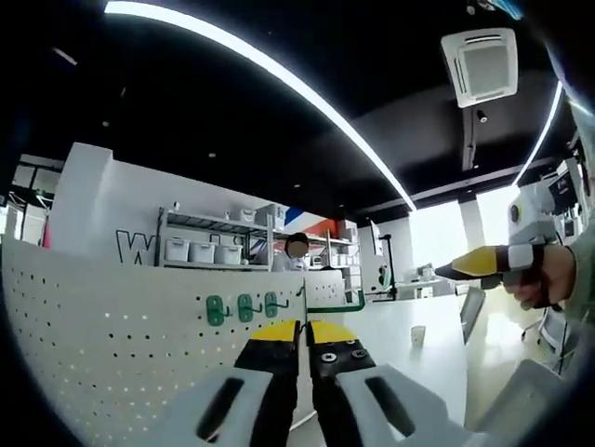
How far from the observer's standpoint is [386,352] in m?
0.635

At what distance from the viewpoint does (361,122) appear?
2354 mm

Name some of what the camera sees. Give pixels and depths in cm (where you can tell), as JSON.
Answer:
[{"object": "thin green wire hook assembly", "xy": [338, 309]}, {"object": "paper cup", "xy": [417, 333], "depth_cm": 62.1}, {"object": "white table", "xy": [423, 368], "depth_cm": 42.0}, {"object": "white pegboard mounting plate", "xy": [112, 326]}]

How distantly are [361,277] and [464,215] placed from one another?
3.496 m

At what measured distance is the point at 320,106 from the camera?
1560mm

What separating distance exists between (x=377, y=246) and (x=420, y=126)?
2.033 metres

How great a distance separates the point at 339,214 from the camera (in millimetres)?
5291

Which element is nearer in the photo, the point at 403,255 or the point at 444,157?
the point at 444,157

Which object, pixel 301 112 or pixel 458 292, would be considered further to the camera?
pixel 458 292

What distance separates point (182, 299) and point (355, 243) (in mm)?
4960

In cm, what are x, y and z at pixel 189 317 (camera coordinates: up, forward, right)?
(-11.6, 20.5, -14.5)

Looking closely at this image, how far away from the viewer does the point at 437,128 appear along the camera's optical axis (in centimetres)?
229.6

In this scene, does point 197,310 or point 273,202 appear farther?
point 273,202

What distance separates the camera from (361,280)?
4.917 meters

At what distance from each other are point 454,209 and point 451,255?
1303 mm

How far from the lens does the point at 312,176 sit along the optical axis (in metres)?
3.485

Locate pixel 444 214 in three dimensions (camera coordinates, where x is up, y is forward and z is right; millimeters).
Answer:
(351, 4482, 4069)

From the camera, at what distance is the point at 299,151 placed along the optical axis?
2791 millimetres
